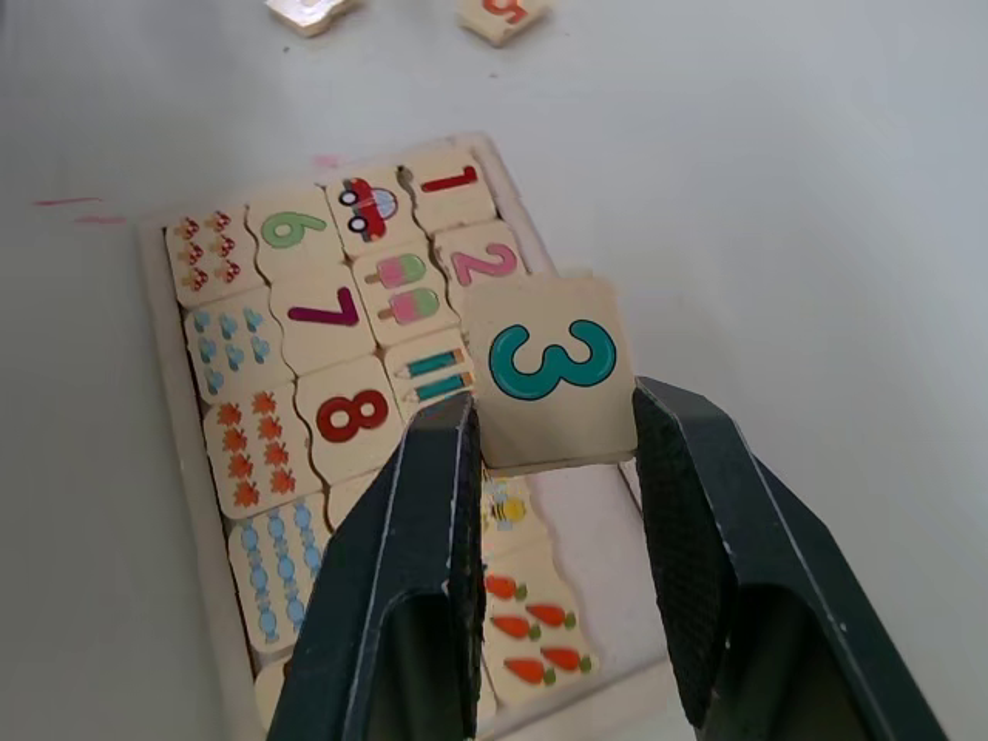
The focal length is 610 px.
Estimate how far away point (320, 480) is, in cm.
17.3
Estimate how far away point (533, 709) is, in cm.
15.3
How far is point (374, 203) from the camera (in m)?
0.212
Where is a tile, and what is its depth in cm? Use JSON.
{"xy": [345, 400], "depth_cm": 18.2}
